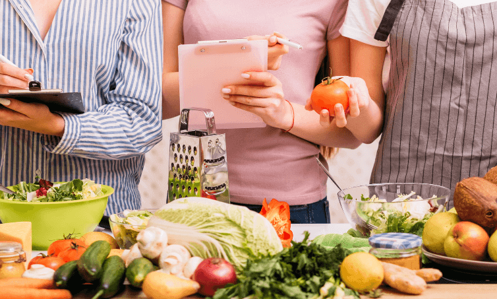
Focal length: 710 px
1. Before I go further, how long is the salad greens in bowl located at (x=391, y=206)?
Options: 11 cm | 22 cm | 6 cm
22 cm
2. For a two-finger grasp, how wide is the metal box grater located at (x=198, y=161)?
Options: 7 cm | 12 cm
12 cm
3. How far is the clipboard located at (x=217, y=76) from me, looking through this camera?
Options: 170 cm | 282 cm
170 cm
4. What's the distance to the napa cabbage located at (x=217, y=229) from the camera position?
Options: 125 cm | 77 cm
125 cm
